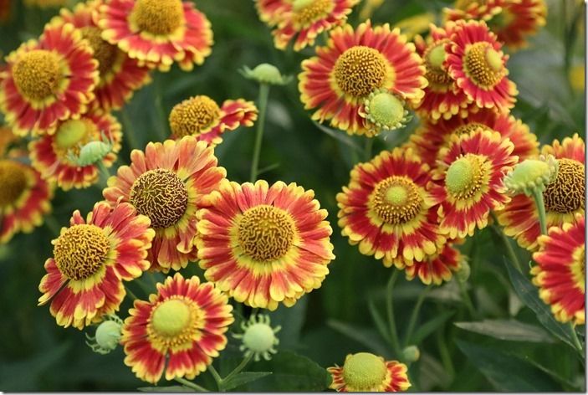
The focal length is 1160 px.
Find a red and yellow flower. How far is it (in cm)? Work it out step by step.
Position in the image: (263, 242)
Edges: (198, 218), (327, 264)
Size in the image = sqrt((327 - 198)^2 + (264 - 218)^2) = 137 px
True size: about 4.7 cm
Distance from the camera = focal length * true size / size in the image = 1160 * 4.7 / 137 = 39.8 cm
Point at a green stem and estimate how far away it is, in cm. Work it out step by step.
Position in the image: (259, 130)
Edges: (253, 182), (265, 84)
Size in the image = sqrt((265 - 253)^2 + (182 - 84)^2) = 99 px
True size: about 3.9 cm
Distance from the camera = focal length * true size / size in the image = 1160 * 3.9 / 99 = 45.7 cm
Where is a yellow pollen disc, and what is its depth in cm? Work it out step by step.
Position in the image: (160, 197)
Edges: (140, 176), (179, 219)
Size in the image = sqrt((179 - 140)^2 + (219 - 176)^2) = 58 px
True size: about 2.1 cm
Distance from the camera = focal length * true size / size in the image = 1160 * 2.1 / 58 = 42.0 cm
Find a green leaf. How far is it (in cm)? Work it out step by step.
Position in the image: (508, 330)
Edges: (454, 323), (553, 339)
Size in the image = sqrt((553 - 454)^2 + (339 - 323)^2) = 100 px
True size: about 3.7 cm
Distance from the camera = focal length * true size / size in the image = 1160 * 3.7 / 100 = 42.9 cm
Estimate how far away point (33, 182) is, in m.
0.518
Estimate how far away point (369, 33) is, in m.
0.452
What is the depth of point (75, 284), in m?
0.407
